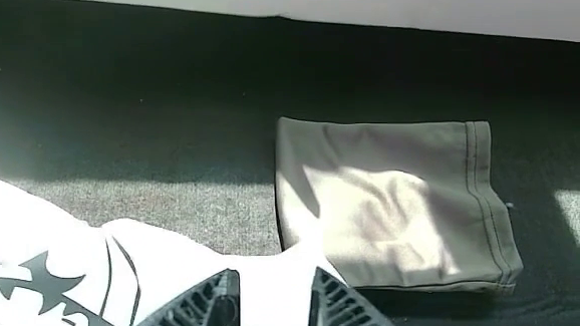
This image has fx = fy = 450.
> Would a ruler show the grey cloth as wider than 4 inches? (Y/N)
Y.
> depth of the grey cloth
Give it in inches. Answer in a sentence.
Along the camera's viewing axis, the grey cloth is 13.8 inches out.
